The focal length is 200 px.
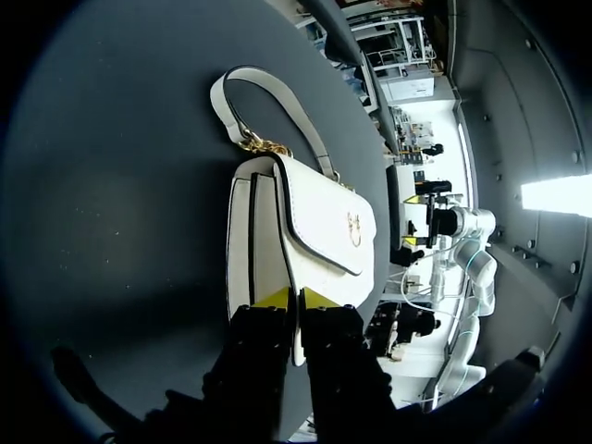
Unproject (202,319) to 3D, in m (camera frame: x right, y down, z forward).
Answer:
(-0.063, 0.067, 0.109)

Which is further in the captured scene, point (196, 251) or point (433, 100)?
point (433, 100)

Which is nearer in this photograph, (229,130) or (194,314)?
(194,314)

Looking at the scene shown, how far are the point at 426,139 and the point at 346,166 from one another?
558.1 centimetres

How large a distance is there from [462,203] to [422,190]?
9.001ft

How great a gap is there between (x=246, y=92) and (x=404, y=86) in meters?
5.323

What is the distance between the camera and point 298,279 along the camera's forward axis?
0.112 metres

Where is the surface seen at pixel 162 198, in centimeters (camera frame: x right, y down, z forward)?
(-7.7, -1.3, 9.4)

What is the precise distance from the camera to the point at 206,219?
0.120m

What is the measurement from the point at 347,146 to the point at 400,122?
544.5 cm

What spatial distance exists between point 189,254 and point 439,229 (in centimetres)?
55.8

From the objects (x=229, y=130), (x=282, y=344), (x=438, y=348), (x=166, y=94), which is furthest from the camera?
(x=438, y=348)

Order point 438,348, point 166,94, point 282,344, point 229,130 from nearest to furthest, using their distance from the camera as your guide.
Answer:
point 282,344
point 166,94
point 229,130
point 438,348

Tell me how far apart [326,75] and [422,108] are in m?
5.856

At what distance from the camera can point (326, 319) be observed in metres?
0.079

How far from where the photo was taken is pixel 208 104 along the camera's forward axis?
0.384 feet

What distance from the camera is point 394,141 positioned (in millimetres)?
1927

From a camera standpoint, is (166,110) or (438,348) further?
(438,348)

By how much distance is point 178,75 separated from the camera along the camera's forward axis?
92 mm

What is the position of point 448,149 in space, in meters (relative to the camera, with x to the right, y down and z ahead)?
(4.098, -1.900, 3.823)

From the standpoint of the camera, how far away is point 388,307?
2.114m

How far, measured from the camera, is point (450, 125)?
12.097ft

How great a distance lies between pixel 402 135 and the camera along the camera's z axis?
4.330 m
